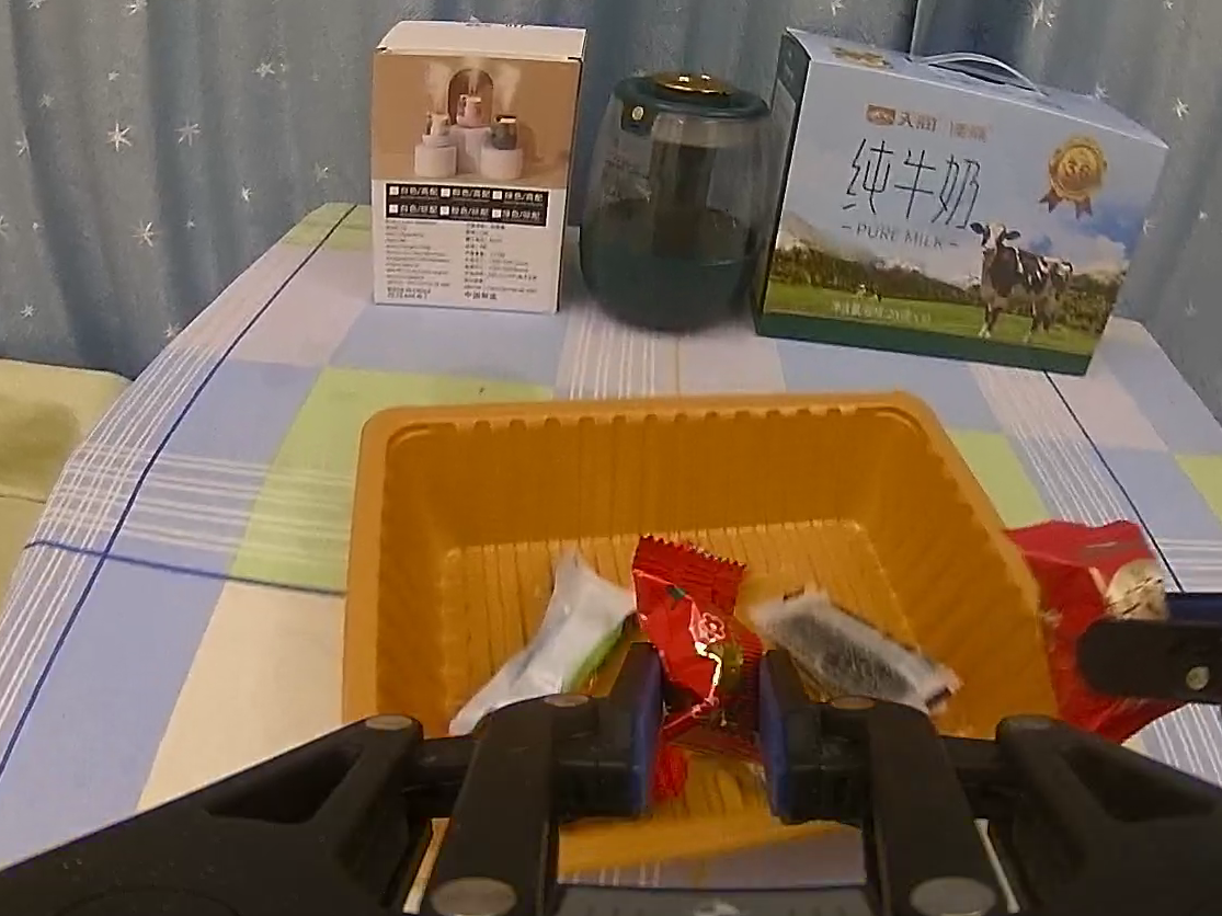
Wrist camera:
For the red candy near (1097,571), the stationary target, which direction must the orange plastic tray near (854,497) be moved horizontally in the image?
Options: left | right

right

Relative position in the image: is the orange plastic tray near (854,497) right or left of the white box near (470,106)?
Options: left | right

right

Is the dark green jar narrow enough to be grasped by fingers that can open only to 6 cm?
Options: Yes | No

No

relative to the camera, is the white box near (470,106) farther or closer than the red candy?
Options: farther | closer

farther

The red candy is the goal; which way does the dark green jar move relative to the camera: farther or closer?
Options: closer | farther

closer

Going by the photo, to move the dark green jar to where the white box near (470,106) is, would you go right or left?
Options: right | left

left

To bring the white box near (470,106) over to the orange plastic tray near (854,497), does the robot need to move it down or up in the image?
Options: up | down

down

Is the orange plastic tray near (854,497) supposed to come closer to the camera or go farther from the camera to get to the red candy?
Options: farther | closer

closer

